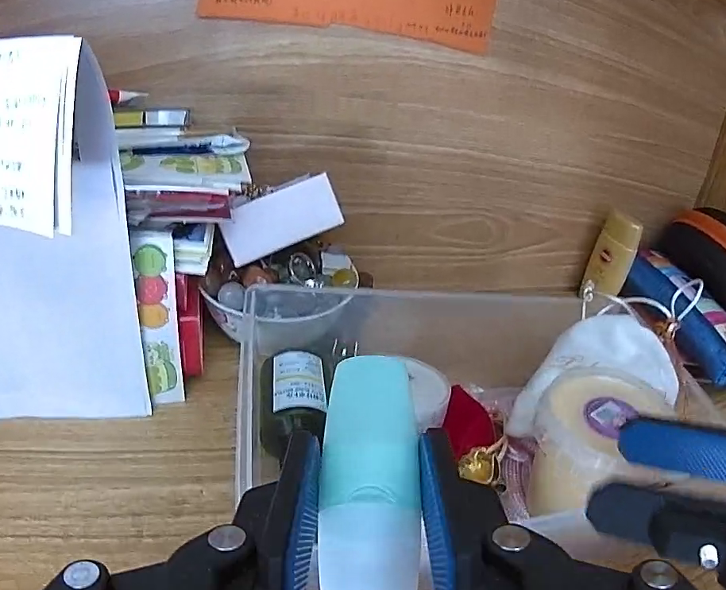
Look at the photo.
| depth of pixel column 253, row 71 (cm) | 30 |
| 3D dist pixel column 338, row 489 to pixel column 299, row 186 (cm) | 21 |
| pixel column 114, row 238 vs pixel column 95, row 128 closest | pixel column 95, row 128 |
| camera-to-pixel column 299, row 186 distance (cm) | 28 |
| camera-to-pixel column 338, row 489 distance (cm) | 11 |
